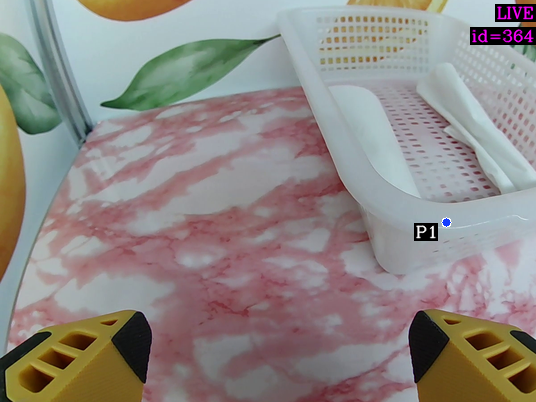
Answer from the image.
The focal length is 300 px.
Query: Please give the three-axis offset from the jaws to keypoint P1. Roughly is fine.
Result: right by 0.06m, up by 0.03m, forward by 0.01m
